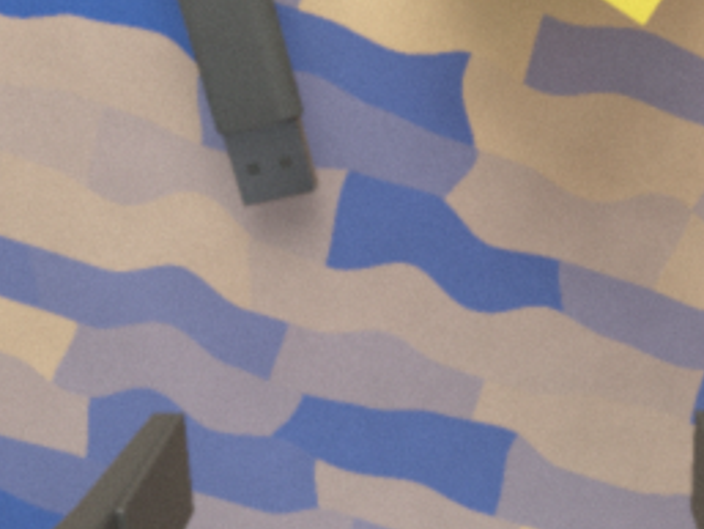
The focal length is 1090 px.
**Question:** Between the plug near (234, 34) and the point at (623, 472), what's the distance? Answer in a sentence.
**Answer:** A string stretched from the plug near (234, 34) to the point at (623, 472) would measure 4 inches.

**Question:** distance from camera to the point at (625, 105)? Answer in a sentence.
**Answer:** Seen from the camera, the point at (625, 105) lies at a depth of 7 inches.

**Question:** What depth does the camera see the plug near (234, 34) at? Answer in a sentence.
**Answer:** Along the camera's viewing axis, the plug near (234, 34) is 7 inches out.

